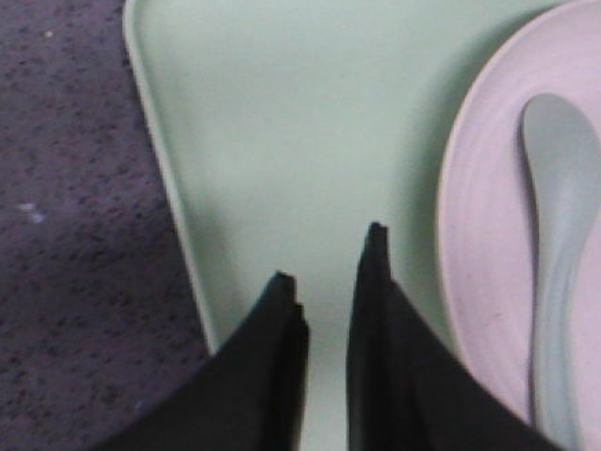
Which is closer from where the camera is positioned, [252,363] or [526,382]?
[252,363]

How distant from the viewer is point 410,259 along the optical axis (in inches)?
9.98

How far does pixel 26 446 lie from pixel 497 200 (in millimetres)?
183

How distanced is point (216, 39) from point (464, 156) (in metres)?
0.10

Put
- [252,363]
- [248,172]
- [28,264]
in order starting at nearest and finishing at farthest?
[252,363] → [28,264] → [248,172]

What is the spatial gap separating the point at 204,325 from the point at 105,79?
9.3cm

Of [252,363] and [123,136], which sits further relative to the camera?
[123,136]

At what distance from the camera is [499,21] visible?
0.28m

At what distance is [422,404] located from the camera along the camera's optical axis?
3.14 inches

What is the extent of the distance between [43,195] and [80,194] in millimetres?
11

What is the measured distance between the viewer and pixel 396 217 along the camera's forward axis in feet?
0.84

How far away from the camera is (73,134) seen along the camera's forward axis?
0.766 ft

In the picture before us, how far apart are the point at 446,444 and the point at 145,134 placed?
19.0 centimetres

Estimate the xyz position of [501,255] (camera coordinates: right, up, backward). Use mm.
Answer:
(78, -12, -261)

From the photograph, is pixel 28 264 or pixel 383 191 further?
pixel 383 191

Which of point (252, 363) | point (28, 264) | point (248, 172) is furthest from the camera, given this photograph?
point (248, 172)

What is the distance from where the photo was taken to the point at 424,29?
273 millimetres

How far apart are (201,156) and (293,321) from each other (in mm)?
141

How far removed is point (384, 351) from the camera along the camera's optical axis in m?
0.10

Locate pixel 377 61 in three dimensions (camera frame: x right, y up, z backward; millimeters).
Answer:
(31, 66, -265)

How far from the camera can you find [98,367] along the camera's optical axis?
223mm

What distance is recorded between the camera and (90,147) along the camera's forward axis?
234 millimetres

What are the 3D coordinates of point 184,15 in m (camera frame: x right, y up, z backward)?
(-0.043, 0.078, -0.248)
